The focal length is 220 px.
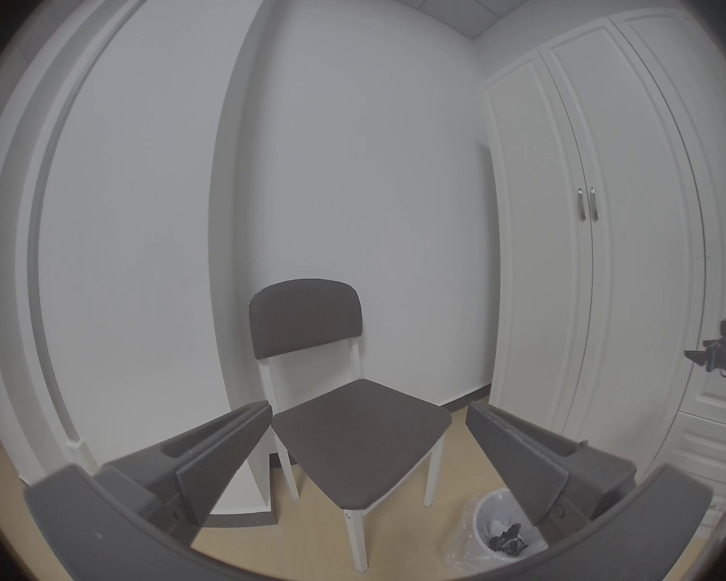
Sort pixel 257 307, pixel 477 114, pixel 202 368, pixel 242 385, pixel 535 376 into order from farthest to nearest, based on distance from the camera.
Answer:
pixel 477 114
pixel 535 376
pixel 242 385
pixel 257 307
pixel 202 368

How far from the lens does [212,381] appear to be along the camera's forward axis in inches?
16.54

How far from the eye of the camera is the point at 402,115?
0.854 m

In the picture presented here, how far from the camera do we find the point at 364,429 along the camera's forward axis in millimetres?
475

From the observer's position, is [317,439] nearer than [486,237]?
Yes

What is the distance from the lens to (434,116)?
3.021ft

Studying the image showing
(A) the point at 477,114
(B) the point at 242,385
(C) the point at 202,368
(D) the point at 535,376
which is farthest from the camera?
(A) the point at 477,114

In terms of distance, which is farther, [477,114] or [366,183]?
[477,114]

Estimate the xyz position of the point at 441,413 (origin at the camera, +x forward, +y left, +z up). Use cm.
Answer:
(51.4, -21.5, -33.6)

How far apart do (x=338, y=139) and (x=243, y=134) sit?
36.4cm

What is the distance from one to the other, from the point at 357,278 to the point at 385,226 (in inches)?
9.64

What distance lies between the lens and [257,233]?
69.0cm

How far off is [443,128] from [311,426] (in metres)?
1.415

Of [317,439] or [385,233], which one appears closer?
[317,439]

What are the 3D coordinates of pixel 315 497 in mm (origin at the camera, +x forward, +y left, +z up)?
(605, 188, -789)

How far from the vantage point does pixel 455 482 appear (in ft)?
2.064

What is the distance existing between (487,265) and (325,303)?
0.955 m

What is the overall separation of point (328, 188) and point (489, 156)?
105.5 cm

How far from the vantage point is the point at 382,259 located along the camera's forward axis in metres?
0.870

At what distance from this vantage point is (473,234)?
1.054 metres

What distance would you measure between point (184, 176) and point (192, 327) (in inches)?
13.53

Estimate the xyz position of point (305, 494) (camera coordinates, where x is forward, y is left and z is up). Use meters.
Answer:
(0.614, 0.229, -0.789)

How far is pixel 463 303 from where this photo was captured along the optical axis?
3.482 ft
